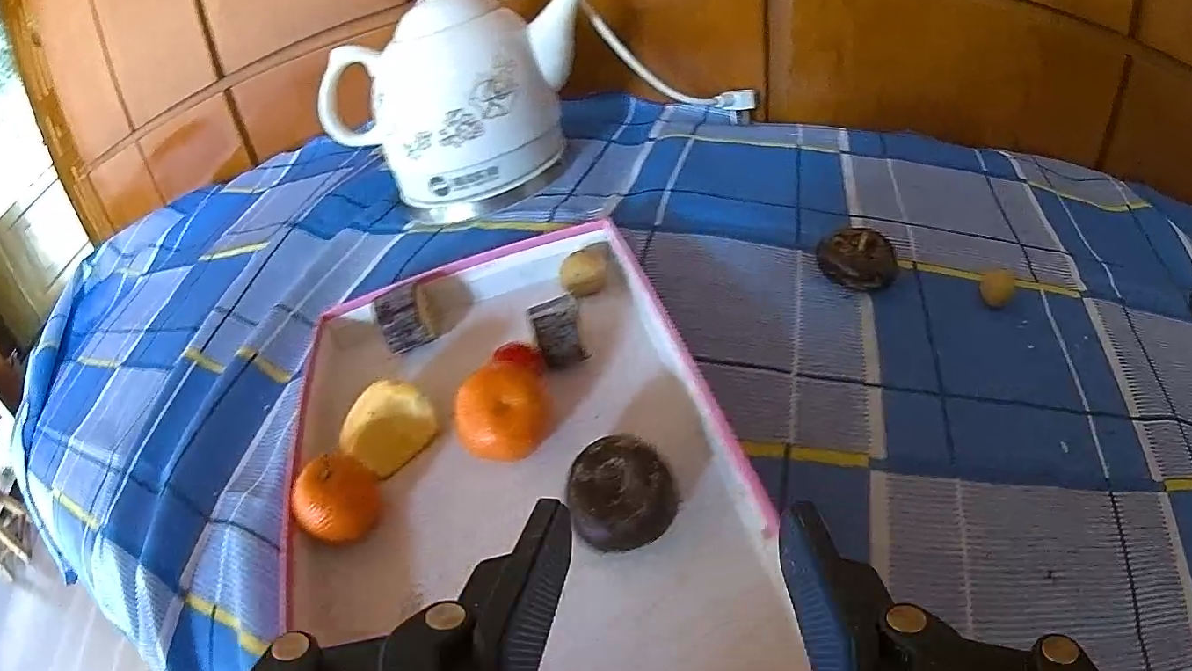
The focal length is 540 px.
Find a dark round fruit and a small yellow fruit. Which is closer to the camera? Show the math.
Dark round fruit: pixel (621, 489), depth ≈ 19.2 cm
Small yellow fruit: pixel (391, 422), depth ≈ 22.6 cm
Compare the depths: 19.2 < 22.6
Closer: dark round fruit
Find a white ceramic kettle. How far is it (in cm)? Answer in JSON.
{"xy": [464, 100], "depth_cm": 32.7}
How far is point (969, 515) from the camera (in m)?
0.203
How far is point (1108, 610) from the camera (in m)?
0.159
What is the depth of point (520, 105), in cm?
35.2
